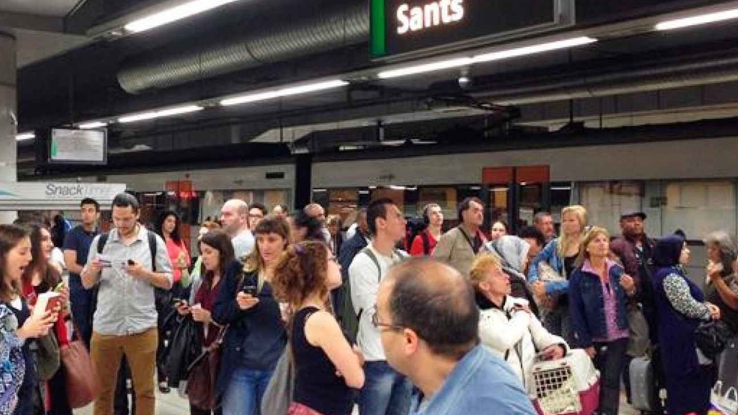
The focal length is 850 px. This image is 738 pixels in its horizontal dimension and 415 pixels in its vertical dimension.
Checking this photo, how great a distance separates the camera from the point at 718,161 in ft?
29.6

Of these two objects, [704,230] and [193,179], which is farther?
[193,179]

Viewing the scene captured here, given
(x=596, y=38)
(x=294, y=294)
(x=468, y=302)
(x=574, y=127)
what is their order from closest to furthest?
(x=468, y=302) → (x=294, y=294) → (x=596, y=38) → (x=574, y=127)

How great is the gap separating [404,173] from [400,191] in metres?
0.27

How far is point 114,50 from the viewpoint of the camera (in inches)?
542

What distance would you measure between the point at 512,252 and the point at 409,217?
4.66 metres

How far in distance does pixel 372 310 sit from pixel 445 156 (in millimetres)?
7768

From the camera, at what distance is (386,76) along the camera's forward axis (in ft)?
27.5

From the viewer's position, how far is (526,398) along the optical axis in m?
1.69

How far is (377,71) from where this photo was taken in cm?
796

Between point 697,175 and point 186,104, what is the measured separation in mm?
6190

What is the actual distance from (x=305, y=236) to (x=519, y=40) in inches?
94.2

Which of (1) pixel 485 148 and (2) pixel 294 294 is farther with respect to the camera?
(1) pixel 485 148

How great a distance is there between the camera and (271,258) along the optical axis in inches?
158

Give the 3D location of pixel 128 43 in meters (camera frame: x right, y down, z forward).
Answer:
(-3.70, -2.53, 12.96)

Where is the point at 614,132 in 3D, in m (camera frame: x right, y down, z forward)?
(2.80, -0.86, 9.94)

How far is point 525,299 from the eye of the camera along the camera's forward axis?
14.3ft

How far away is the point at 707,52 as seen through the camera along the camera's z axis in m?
8.98

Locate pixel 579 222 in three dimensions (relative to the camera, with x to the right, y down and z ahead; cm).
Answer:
(156, 11, 641)

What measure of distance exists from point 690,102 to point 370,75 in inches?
293

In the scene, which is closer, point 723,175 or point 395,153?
point 723,175

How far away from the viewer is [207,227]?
8.64 meters

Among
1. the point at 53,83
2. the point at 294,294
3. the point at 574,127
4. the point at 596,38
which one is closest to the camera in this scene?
the point at 294,294
